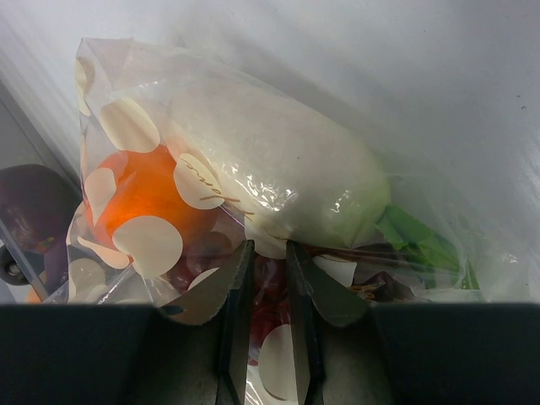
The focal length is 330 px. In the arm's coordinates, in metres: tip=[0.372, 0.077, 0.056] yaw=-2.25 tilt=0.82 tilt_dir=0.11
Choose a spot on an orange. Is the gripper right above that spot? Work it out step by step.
Orange: pixel (147, 191)
Where the gripper would land: (319, 219)
Error right in the image ≈ -0.045 m
Error up in the image ≈ 0.025 m
Image right, in the arm's axes = (cos(yaw), sin(yaw)) = (cos(-2.25), sin(-2.25)) = (-0.628, -0.778)
Image up, in the arm's axes = (-sin(yaw), cos(yaw)) = (0.778, -0.628)
Move = error right · image right + error up · image up = -0.045 · (-0.628, -0.778) + 0.025 · (0.778, -0.628) = (0.048, 0.019) m
New position = tip + move = (0.372, 0.077) + (0.048, 0.019) = (0.420, 0.096) m
Length of the move = √(0.048² + 0.019²) = 0.052 m
Lined up (within 0.02 m)? 0.052 ≥ 0.02, so no
